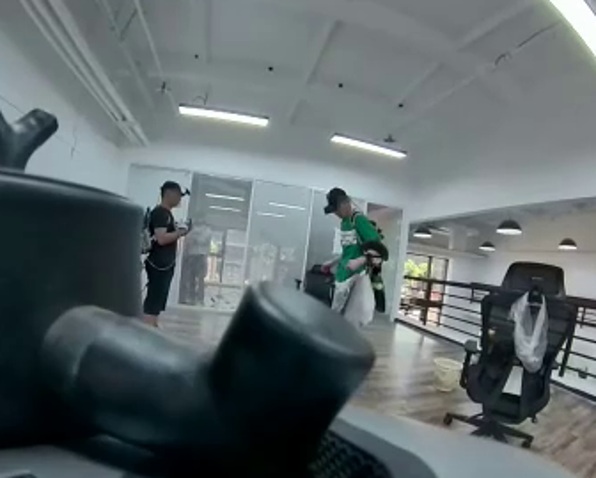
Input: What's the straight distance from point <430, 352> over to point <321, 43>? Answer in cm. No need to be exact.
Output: 448
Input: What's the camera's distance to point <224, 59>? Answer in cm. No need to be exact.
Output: 367
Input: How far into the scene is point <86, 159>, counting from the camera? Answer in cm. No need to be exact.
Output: 336
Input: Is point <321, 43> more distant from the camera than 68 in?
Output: yes
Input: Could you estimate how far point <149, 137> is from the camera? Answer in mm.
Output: 4593
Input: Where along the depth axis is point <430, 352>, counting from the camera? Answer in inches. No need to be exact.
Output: 137
